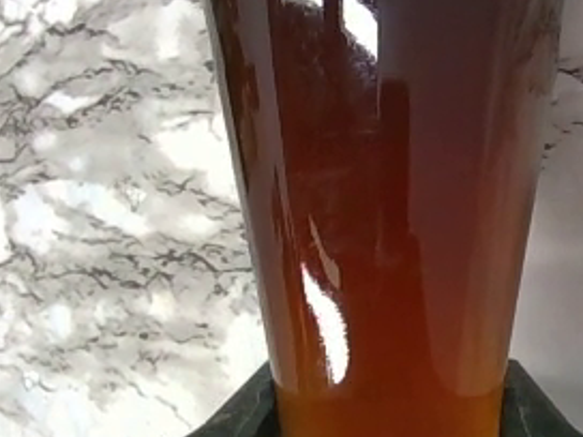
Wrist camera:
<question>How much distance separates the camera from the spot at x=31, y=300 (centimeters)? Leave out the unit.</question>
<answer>26.5</answer>
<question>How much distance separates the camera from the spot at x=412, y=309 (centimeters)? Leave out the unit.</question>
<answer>10.5</answer>
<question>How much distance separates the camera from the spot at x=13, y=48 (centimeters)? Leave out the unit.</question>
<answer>27.4</answer>
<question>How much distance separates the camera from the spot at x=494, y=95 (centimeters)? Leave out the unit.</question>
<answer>10.3</answer>
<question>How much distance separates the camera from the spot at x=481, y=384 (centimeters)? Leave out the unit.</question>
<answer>10.9</answer>
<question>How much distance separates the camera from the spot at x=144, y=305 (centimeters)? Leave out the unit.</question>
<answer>23.6</answer>
